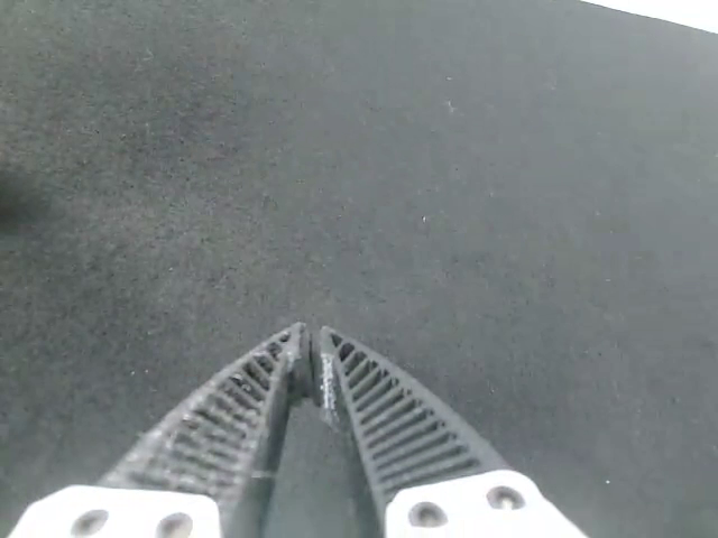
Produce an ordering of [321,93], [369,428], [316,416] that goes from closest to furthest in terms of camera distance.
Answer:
[369,428]
[316,416]
[321,93]

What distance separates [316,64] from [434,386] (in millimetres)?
169

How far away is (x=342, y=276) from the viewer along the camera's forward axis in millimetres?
205

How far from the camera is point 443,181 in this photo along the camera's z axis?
24.0 cm

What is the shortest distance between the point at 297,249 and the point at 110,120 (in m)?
0.10

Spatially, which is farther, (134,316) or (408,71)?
(408,71)

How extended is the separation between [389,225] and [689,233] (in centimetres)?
15.9

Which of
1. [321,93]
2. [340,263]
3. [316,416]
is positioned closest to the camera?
[316,416]

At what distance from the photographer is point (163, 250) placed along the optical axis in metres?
0.19

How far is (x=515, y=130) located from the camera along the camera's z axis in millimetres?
267

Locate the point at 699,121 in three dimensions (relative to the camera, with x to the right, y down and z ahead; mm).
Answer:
(208, -84, 306)

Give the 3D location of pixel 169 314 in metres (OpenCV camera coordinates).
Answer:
(-0.065, 0.019, 0.182)

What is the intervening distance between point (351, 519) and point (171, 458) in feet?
0.31

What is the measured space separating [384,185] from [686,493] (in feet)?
0.56

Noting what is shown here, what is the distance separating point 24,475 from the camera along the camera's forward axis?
15.0 cm

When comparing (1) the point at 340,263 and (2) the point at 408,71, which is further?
(2) the point at 408,71

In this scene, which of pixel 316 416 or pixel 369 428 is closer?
pixel 369 428

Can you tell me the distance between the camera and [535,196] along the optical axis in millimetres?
248

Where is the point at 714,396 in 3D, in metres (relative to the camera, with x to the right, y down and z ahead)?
(0.154, 0.057, 0.217)

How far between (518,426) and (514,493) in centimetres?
12.1

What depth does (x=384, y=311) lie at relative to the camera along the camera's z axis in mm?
202

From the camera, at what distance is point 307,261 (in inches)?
8.06

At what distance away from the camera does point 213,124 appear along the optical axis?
0.744ft
